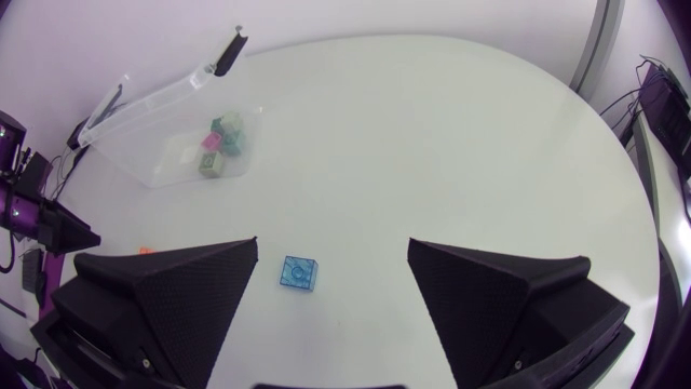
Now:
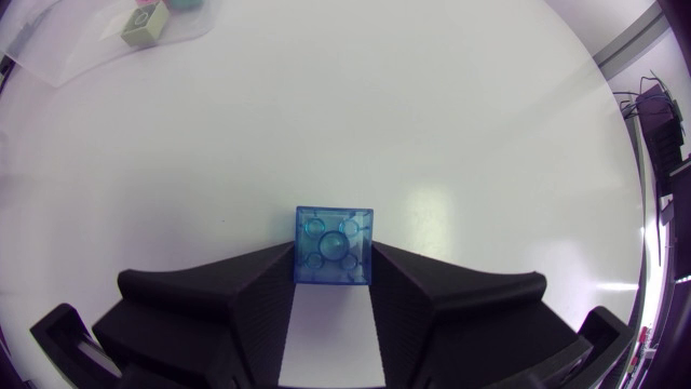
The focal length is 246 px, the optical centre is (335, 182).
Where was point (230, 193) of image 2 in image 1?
[260, 253]
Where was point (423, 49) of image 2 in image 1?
[361, 167]
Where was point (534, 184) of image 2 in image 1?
[441, 237]
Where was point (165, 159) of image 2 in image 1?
[231, 238]
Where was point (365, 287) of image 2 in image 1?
[315, 295]
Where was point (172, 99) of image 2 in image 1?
[232, 209]
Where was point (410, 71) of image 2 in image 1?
[349, 185]
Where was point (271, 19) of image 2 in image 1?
[278, 164]
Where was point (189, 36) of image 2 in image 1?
[237, 173]
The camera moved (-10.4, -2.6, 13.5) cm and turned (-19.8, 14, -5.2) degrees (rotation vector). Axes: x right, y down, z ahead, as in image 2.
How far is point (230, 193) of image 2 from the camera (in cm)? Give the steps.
Same point in image 1: (260, 253)
Lens distortion: too large to triangulate
Depth by eye ≈ 11.9 cm
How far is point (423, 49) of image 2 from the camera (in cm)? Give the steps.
Same point in image 1: (361, 167)
Lens distortion: too large to triangulate
Depth by eye ≈ 16.0 cm
